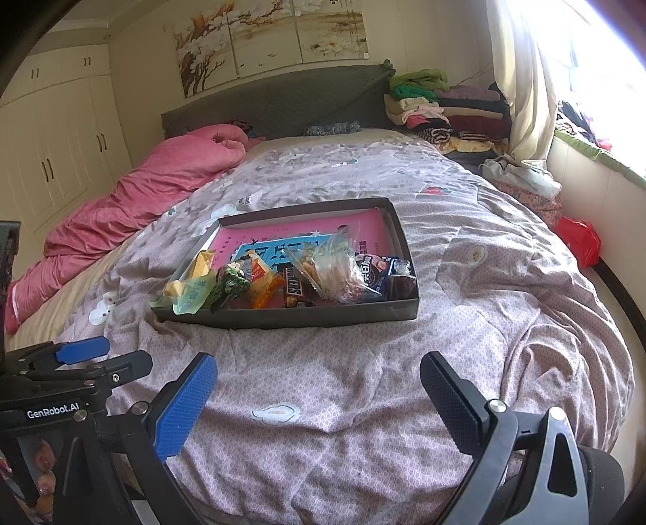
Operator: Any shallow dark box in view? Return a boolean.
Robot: true
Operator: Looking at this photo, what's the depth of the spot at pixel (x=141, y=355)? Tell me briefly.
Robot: Around 136 millimeters.
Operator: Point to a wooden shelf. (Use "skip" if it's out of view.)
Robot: skip
